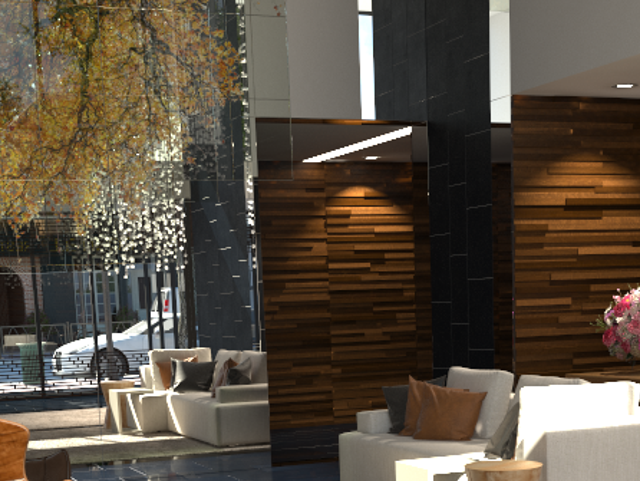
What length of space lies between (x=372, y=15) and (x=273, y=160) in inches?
78.4

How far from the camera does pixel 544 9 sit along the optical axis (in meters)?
9.21

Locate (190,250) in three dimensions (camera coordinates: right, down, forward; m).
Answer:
(-1.03, 0.09, 10.04)

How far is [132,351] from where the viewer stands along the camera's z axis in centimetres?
981

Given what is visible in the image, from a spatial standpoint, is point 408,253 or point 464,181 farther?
point 408,253

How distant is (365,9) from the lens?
10717 millimetres

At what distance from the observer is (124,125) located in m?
8.97

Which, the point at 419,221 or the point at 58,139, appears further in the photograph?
the point at 419,221

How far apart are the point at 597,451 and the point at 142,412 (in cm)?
453

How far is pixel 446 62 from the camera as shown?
10.6 m

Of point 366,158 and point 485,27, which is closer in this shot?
point 485,27

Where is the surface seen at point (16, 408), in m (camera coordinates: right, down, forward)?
(-2.32, 1.27, 9.45)

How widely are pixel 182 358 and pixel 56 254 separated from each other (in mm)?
1639

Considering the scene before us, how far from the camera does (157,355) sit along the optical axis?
988 cm

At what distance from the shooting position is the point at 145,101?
9038 mm

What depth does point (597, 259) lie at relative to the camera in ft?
32.3

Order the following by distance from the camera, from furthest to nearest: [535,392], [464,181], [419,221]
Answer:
[419,221], [464,181], [535,392]

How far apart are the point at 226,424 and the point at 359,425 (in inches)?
68.7

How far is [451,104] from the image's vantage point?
10.5 meters

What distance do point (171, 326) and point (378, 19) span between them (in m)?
3.04

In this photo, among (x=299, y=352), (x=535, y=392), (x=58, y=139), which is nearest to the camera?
(x=535, y=392)

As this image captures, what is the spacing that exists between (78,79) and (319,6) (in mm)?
2468

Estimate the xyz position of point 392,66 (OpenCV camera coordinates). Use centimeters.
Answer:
(60, -138, 1079)
